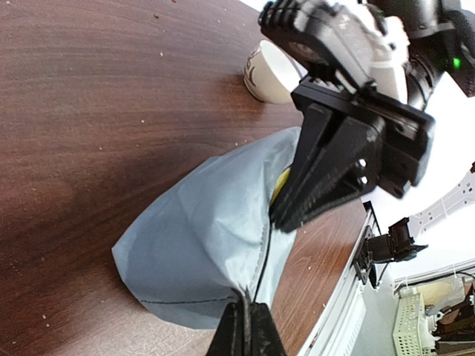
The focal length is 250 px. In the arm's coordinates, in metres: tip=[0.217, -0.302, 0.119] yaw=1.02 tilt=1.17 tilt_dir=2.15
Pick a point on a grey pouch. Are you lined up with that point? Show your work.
Grey pouch: at (203, 244)
Going straight down, the gripper lands at: (199, 315)
Offset right in the image: about -0.021 m
Offset up in the image: about 0.027 m
Image right, in the arm's axes = (cos(yaw), sin(yaw)) = (cos(1.02), sin(1.02)) = (0.523, 0.852)
Image up, in the arm's axes = (-sin(yaw), cos(yaw)) = (-0.852, 0.523)
Move = offset right * image right + offset up * image up = -0.021 * (0.523, 0.852) + 0.027 * (-0.852, 0.523) = (-0.034, -0.004) m
Target = tip + move = (0.217, -0.302) + (-0.034, -0.004) = (0.183, -0.306) m
Distance to move = sqrt((-0.034)^2 + (-0.004)^2) = 0.034 m
Lined up (within 0.02 m)? 0.034 >= 0.02, so no
